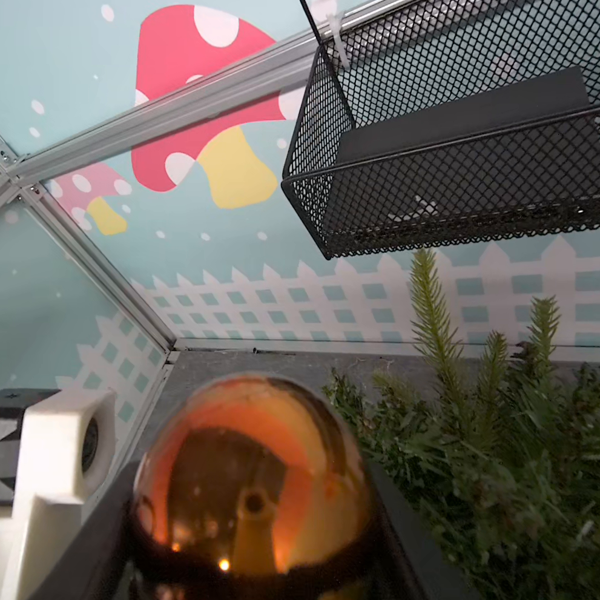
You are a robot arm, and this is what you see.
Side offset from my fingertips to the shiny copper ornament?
0.010 metres left to line up with the shiny copper ornament.

